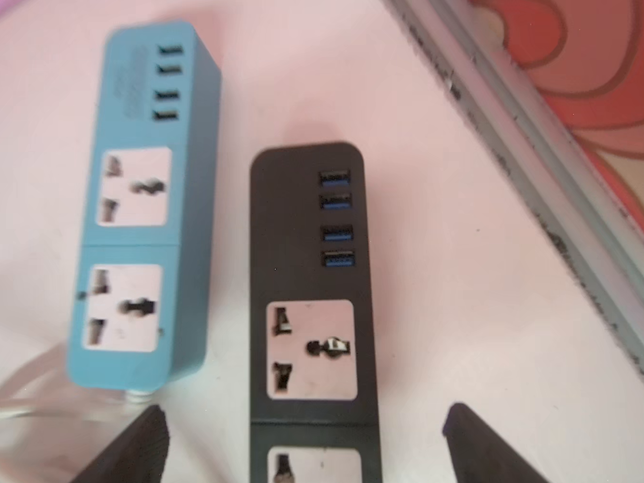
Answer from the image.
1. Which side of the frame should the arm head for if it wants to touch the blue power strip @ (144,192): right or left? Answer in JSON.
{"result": "left"}
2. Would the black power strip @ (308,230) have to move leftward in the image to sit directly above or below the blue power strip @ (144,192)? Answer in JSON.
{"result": "yes"}
